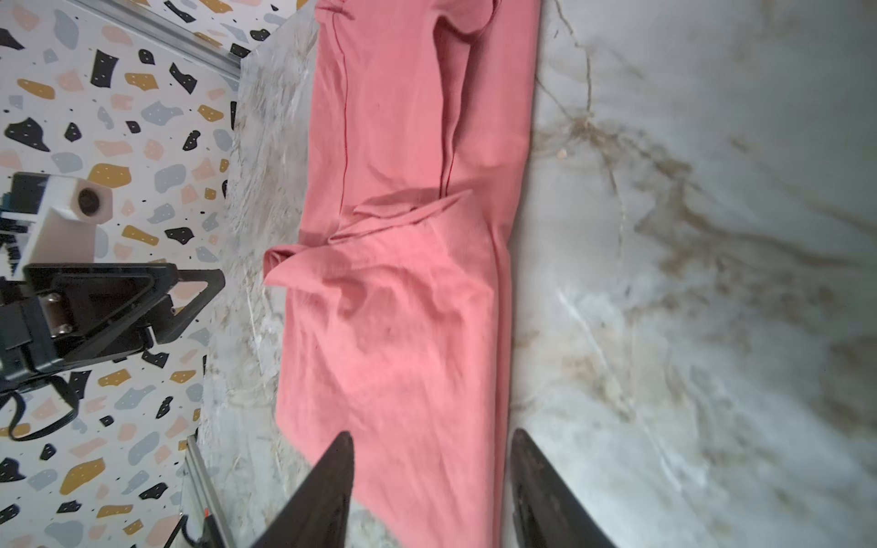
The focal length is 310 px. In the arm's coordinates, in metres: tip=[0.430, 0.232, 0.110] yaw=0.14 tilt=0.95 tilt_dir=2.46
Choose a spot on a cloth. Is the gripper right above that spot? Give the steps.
Cloth: pixel (394, 275)
Spot straight below the gripper: (547, 397)
Gap right in the picture: about -0.097 m
Gap up in the picture: about 0.067 m
Picture right, in the arm's axes = (cos(yaw), sin(yaw)) = (cos(0.14), sin(0.14)) = (0.990, 0.140)
Picture up, in the arm's axes = (-sin(yaw), cos(yaw)) = (-0.140, 0.990)
Move = gap right * picture right + gap up * picture up = -0.097 * (0.990, 0.140) + 0.067 * (-0.140, 0.990) = (-0.105, 0.053) m
Target = tip + move = (0.430, 0.232) + (-0.105, 0.053) = (0.325, 0.285) m
Length of the move = sqrt((-0.105)^2 + 0.053^2) = 0.118 m
Lined up (within 0.02 m)? 0.118 >= 0.02, so no
